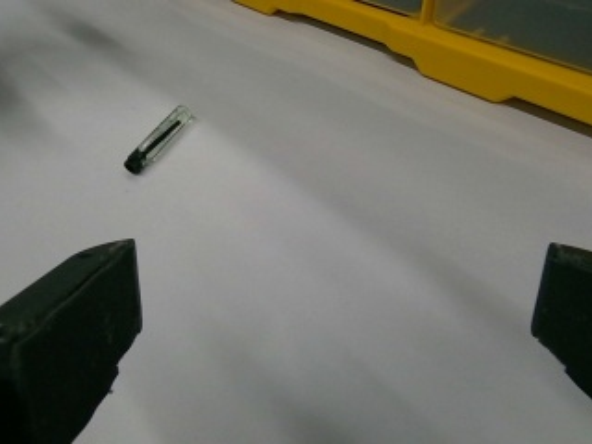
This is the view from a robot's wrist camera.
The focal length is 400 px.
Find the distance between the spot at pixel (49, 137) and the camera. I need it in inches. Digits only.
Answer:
9.7
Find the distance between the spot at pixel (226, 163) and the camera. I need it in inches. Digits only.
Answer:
8.5
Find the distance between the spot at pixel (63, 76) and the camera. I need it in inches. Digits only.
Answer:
11.4
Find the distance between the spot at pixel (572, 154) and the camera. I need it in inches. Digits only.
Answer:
7.7
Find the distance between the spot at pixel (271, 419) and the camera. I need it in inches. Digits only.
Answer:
5.3
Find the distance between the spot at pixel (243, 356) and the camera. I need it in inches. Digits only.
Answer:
5.8
